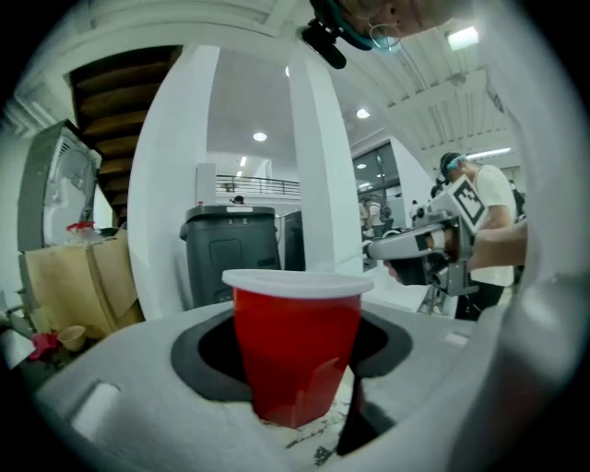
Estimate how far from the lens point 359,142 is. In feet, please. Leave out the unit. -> 14.7
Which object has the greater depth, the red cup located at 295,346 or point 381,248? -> point 381,248
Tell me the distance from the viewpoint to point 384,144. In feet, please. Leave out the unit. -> 13.3
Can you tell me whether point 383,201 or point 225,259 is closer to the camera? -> point 225,259
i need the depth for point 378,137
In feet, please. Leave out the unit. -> 13.1
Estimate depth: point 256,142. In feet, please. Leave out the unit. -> 13.4
